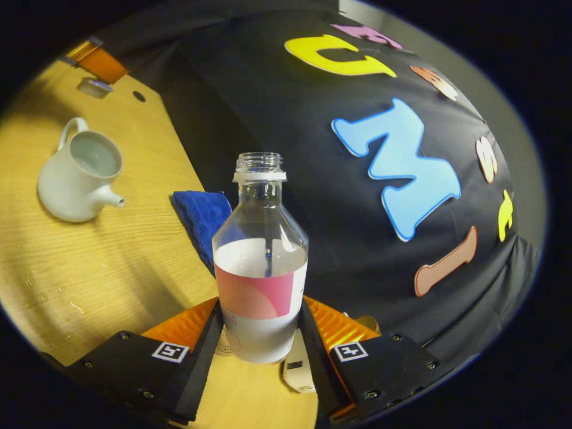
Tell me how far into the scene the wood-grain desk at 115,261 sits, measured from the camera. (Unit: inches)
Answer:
around 4.8 inches
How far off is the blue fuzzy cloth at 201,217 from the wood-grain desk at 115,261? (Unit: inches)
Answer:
around 7.0 inches
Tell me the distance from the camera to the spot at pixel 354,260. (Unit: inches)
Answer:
around 16.2 inches
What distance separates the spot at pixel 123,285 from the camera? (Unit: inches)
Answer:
around 4.5 inches
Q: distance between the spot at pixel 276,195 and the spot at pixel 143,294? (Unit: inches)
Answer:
around 6.7 inches
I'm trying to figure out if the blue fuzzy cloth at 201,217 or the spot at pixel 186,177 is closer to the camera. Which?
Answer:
the blue fuzzy cloth at 201,217
